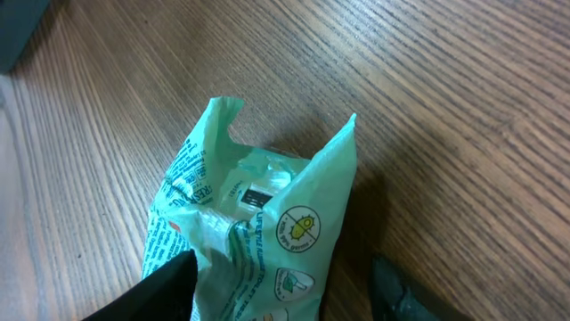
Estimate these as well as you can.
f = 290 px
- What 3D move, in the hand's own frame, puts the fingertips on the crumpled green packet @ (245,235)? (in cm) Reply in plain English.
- Approximately 0.9 cm to the left, 2.1 cm up and 1.1 cm back.
